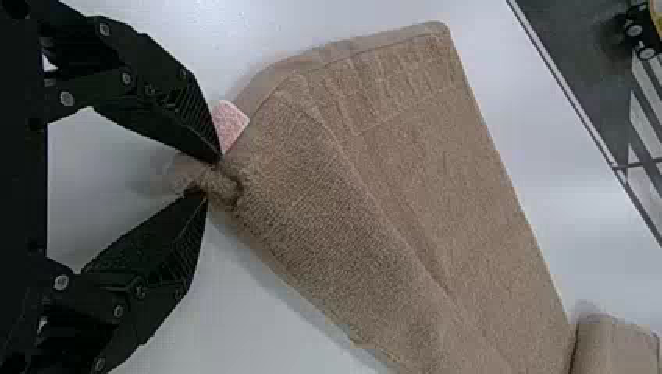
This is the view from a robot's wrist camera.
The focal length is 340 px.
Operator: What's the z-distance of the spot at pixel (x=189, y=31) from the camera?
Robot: 22.2 cm.
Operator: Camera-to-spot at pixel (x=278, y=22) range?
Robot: 26.1 cm.
